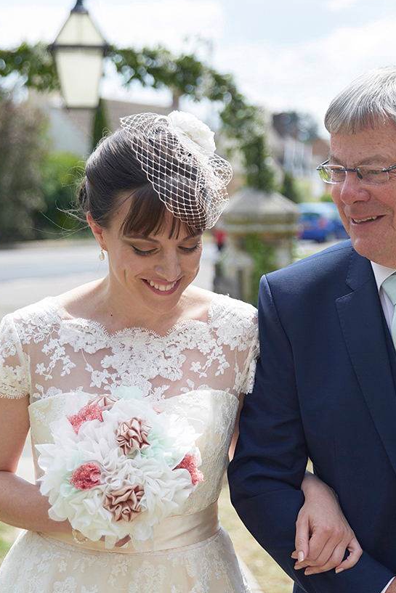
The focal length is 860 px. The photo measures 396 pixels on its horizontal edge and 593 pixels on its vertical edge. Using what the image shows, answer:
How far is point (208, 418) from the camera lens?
2.27 meters

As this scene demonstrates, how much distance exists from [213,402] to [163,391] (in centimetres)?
14

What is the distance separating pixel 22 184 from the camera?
3383 centimetres

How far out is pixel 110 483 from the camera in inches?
76.7

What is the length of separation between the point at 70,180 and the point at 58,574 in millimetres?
1181

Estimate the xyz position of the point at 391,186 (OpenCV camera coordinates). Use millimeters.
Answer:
(468, -267, 2064)

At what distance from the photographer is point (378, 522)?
6.82 ft

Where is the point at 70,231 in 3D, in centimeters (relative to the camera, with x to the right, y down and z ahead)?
(-40, -20, 273)

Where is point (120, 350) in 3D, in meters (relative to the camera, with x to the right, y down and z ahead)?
(-0.21, 0.15, 2.37)

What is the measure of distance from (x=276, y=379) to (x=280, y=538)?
40 centimetres

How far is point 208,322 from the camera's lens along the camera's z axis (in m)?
2.45

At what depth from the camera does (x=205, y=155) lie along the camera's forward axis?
2.39m

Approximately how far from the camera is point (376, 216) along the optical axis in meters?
2.10

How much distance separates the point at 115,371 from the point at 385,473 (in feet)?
2.53

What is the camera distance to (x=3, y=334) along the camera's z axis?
2356mm

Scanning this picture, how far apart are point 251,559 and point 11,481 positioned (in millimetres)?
3770

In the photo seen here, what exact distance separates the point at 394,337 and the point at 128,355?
73cm

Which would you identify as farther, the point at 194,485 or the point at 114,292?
the point at 114,292

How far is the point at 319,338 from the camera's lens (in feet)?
7.24
